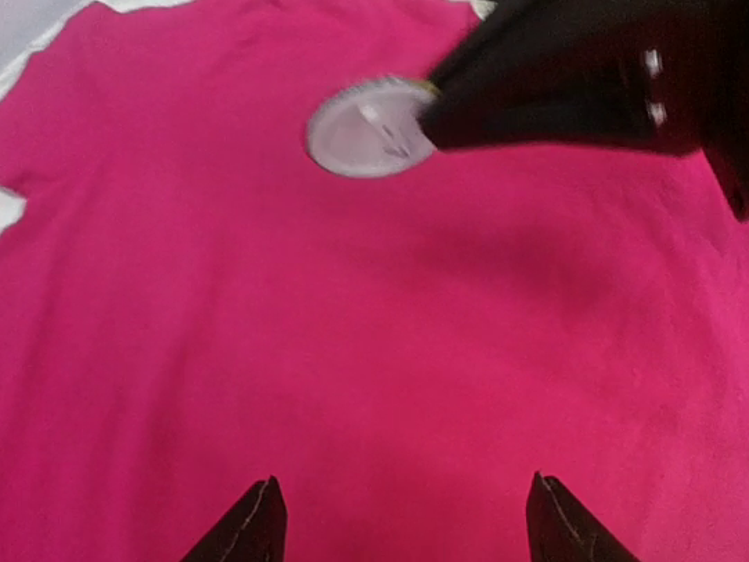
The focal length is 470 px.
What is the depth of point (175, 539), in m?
0.131
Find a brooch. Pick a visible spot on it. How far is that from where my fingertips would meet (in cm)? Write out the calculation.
Where the fingertips would meet: at (406, 504), depth ≈ 9.3 cm
Brooch: at (366, 128), depth ≈ 12.1 cm
Forward = object depth − fingertip depth = 12.1 − 9.3 = 2.8 cm
Right of the fingertips ≈ -1.0 cm
Down from the fingertips ≈ -8.9 cm
Distance = √(forward² + right² + down²) = √(2.8² + (-1.0)² + (-8.9)²) = 9.4 cm
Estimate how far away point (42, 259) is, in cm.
17.8
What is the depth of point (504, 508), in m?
0.145
